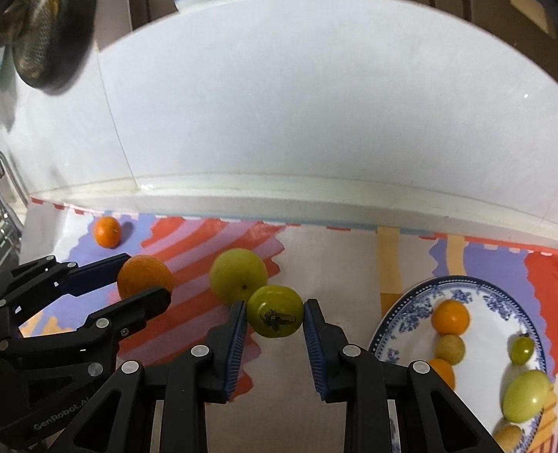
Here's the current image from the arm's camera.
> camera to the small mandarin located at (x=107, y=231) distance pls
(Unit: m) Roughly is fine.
Depth: 0.24 m.
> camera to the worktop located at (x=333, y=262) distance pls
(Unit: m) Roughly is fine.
Depth: 0.22 m.
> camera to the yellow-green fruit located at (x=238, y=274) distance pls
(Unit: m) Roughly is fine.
Depth: 0.17 m.
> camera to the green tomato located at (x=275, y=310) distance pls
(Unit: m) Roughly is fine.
Depth: 0.10 m.
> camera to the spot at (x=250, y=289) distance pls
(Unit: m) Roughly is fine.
Depth: 0.18 m.
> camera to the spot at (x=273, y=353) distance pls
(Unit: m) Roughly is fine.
Depth: 0.16 m.
